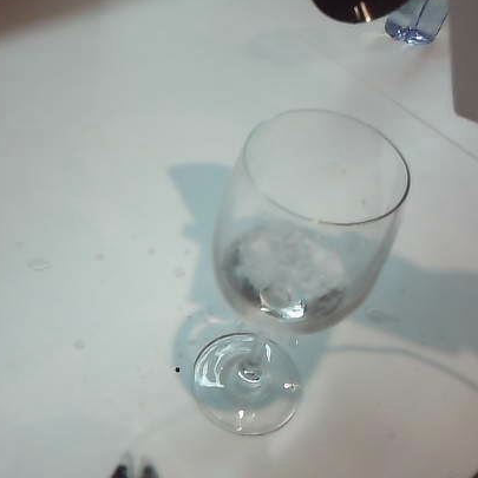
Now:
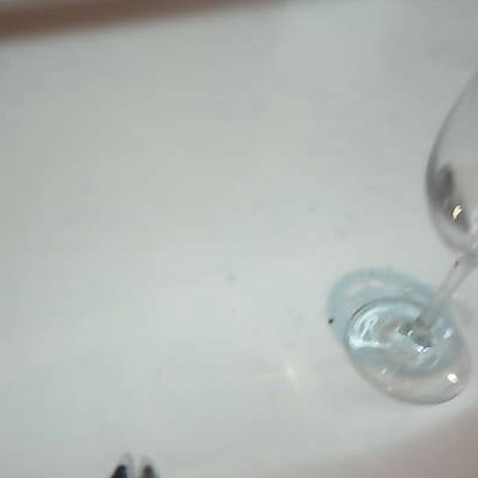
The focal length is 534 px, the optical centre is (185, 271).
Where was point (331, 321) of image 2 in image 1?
[177, 370]
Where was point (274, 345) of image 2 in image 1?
[127, 408]
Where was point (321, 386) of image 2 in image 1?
[174, 440]
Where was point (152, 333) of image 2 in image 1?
[5, 426]
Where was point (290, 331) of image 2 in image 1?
[141, 389]
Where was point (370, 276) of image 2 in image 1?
[208, 314]
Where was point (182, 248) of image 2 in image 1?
[25, 323]
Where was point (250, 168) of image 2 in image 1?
[84, 219]
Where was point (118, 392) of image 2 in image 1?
out of view
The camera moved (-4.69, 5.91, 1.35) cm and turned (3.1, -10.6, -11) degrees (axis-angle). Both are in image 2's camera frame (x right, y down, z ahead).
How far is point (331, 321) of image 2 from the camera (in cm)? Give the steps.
Same point in image 1: (177, 370)
Lens distortion: small
With the camera's turn undone = (177, 370) rotated by (-3.1, 10.6, 11) degrees = (254, 408)
Shift in y = 408 − 321 = 87 px
Pixels from centre = 408 − 271 = 137 px
Depth = (focal length × move down − pixels from centre × move ahead) / shift = (534 × 5.91 − 137 × 1.35) / 87 = (3155.94 − 184.95) / 87 = 2970.99 / 87 = 34.1 cm
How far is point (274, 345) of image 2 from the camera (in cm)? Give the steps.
Same point in image 1: (127, 408)
Lens distortion: small
With the camera's turn undone = (127, 408) rotated by (-3.1, 10.6, 11) degrees = (197, 434)
Shift in y = 434 − 345 = 89 px
Pixels from centre = 434 − 271 = 163 px
Depth = (focal length × move down − pixels from centre × move ahead) / shift = (534 × 5.91 − 163 × 1.35) / 89 = (3155.94 − 220.05) / 89 = 2935.89 / 89 = 33.0 cm
